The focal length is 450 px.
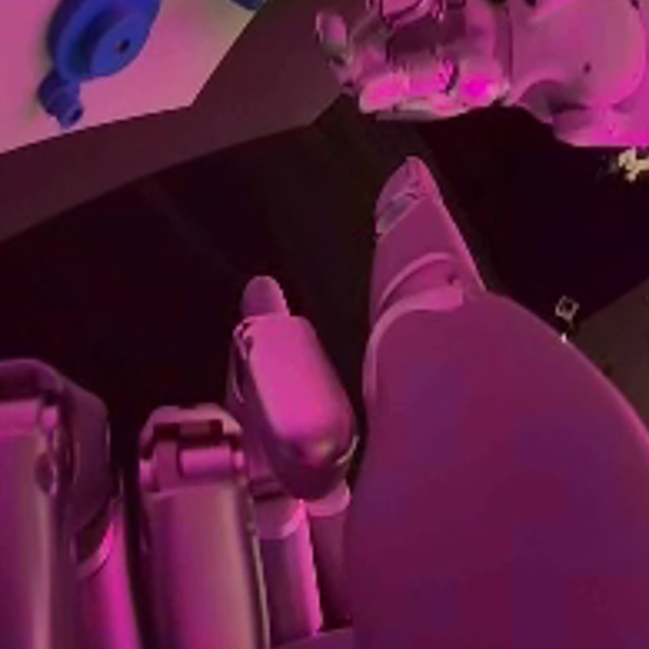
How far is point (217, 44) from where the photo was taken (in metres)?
0.326

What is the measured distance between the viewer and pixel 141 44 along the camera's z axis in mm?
215

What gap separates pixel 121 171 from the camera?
1.262 feet

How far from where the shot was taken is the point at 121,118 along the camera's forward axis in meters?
0.304

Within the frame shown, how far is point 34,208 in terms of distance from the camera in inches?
11.97

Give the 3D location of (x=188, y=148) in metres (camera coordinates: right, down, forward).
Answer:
(-0.150, -0.153, 0.469)

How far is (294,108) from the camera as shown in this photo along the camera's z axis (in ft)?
2.115

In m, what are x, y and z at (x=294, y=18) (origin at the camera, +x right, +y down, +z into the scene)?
(-0.034, -0.229, 0.389)

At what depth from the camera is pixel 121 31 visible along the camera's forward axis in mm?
194

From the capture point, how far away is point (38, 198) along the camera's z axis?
11.80 inches

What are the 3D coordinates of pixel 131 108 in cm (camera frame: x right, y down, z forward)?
(-14.3, -12.6, 30.3)

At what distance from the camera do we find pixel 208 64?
13.32 inches
